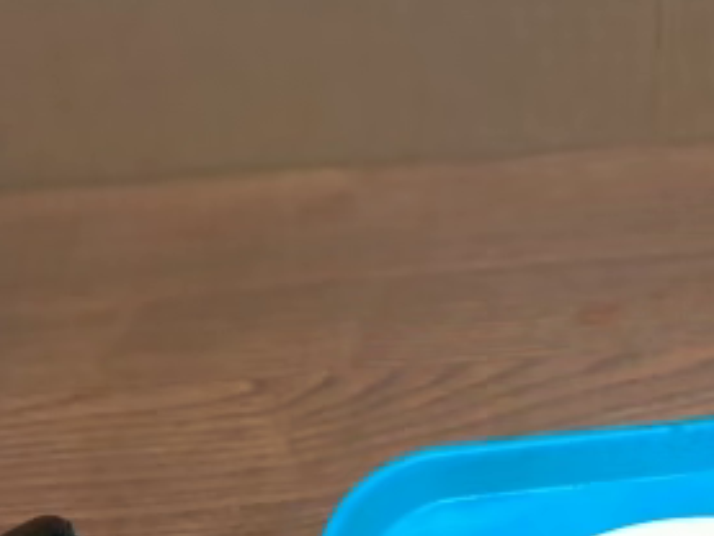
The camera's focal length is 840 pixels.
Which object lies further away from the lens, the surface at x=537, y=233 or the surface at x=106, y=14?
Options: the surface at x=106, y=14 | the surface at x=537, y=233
the surface at x=106, y=14
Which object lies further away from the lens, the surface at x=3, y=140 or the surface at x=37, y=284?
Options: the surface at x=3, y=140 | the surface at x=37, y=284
the surface at x=3, y=140
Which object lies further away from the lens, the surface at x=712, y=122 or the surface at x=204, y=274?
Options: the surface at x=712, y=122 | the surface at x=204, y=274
the surface at x=712, y=122
